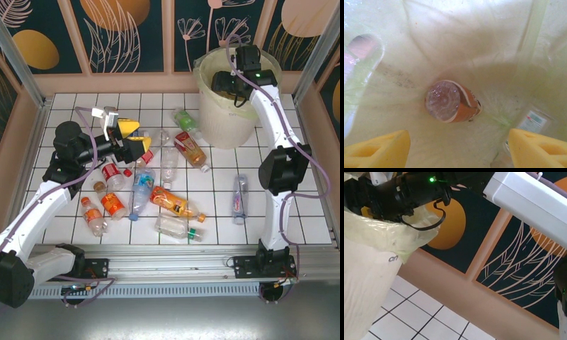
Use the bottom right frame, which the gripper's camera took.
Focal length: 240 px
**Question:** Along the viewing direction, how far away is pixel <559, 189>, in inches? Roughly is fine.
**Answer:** About 14in.

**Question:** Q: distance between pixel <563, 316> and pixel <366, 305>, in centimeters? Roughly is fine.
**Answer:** About 35cm.

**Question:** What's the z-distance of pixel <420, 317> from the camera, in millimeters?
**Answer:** About 675mm.

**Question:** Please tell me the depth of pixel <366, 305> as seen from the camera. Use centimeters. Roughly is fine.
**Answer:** About 43cm.

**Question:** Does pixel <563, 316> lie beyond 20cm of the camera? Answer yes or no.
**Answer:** Yes.

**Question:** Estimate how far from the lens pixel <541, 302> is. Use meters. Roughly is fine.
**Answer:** About 0.77m.

